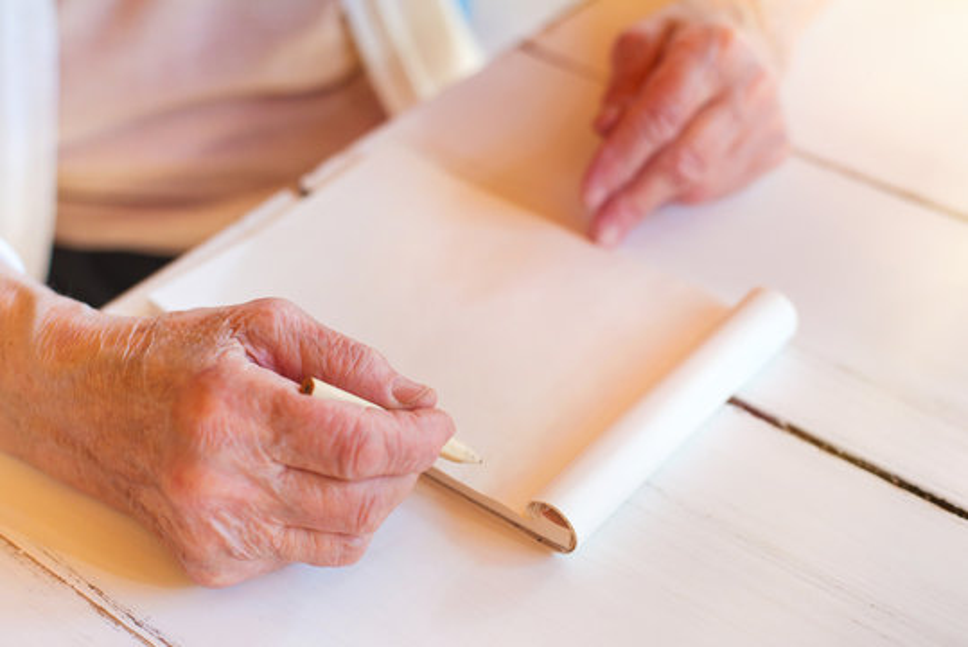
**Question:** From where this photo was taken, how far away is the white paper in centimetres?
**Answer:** 64.6

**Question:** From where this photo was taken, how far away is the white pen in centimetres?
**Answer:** 53.5

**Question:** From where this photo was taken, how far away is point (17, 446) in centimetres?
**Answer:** 58.2

